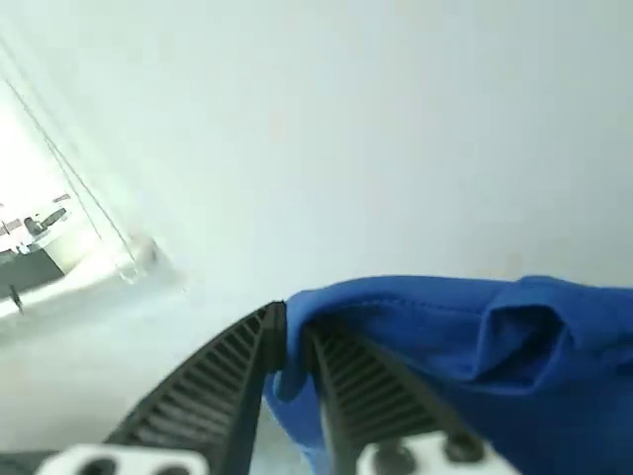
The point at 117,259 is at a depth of 53.0 cm.
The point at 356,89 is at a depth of 39.8 cm.
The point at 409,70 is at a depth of 38.6 cm.
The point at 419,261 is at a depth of 49.5 cm.
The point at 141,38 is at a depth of 39.8 cm.
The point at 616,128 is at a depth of 39.2 cm.
